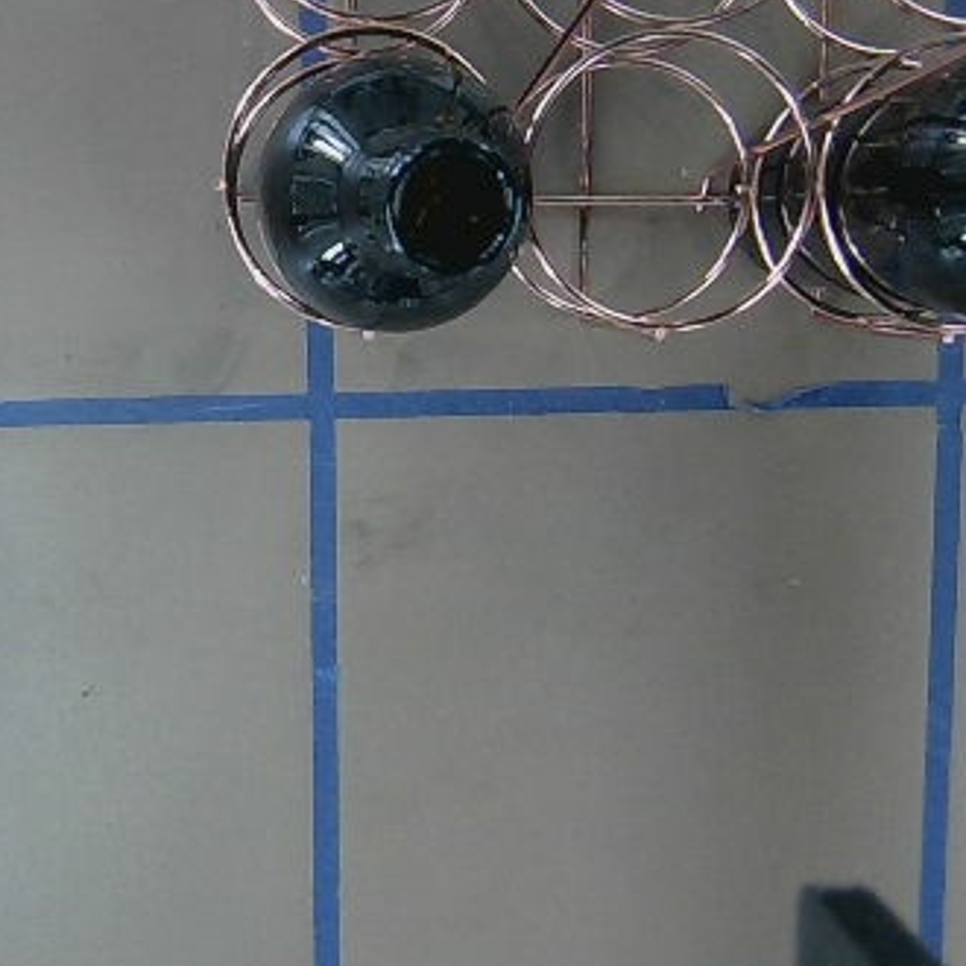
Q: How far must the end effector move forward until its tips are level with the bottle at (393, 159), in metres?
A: 0.103 metres
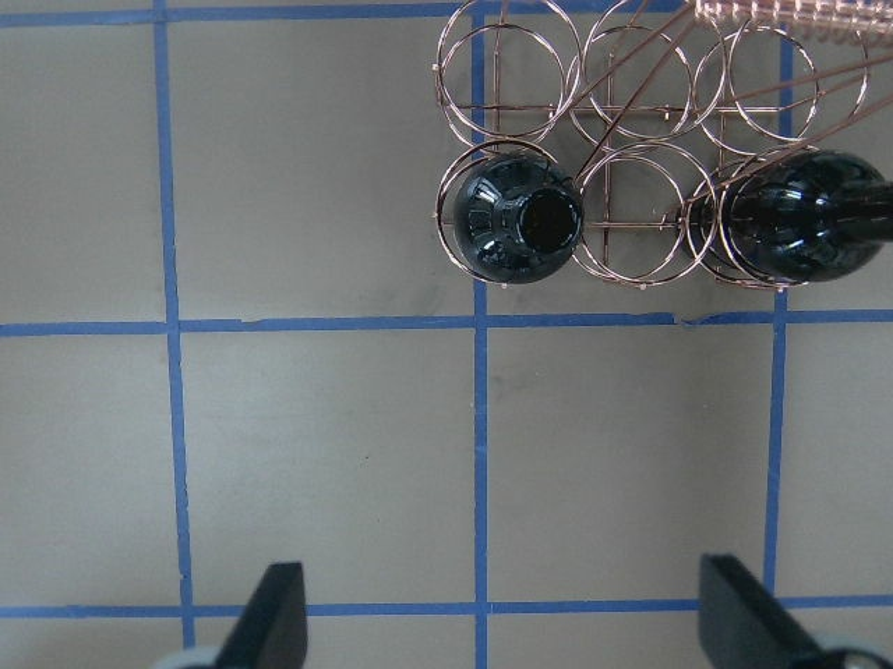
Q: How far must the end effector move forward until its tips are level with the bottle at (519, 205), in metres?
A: 0.102 metres
